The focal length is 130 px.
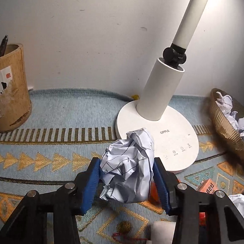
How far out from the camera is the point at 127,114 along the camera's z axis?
22.8 cm

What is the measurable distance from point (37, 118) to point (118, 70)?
0.562 ft

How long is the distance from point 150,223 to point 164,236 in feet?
0.119

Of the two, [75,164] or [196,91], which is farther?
[196,91]

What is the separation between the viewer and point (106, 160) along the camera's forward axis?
4.22 inches

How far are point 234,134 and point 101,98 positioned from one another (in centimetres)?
27.9

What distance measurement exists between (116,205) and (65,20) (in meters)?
0.271

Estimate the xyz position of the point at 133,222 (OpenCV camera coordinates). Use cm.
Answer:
(1.3, 11.8, 12.4)

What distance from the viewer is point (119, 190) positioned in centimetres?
10.3

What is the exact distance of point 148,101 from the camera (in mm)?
211

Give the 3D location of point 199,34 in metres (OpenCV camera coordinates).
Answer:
(0.158, -0.184, 0.197)

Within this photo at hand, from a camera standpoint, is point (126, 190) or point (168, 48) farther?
point (168, 48)

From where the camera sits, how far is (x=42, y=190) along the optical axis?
0.124 metres

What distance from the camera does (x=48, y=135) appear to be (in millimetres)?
181

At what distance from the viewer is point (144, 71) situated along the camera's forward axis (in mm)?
250

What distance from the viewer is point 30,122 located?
0.186m

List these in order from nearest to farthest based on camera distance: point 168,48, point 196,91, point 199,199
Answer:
point 199,199 → point 168,48 → point 196,91
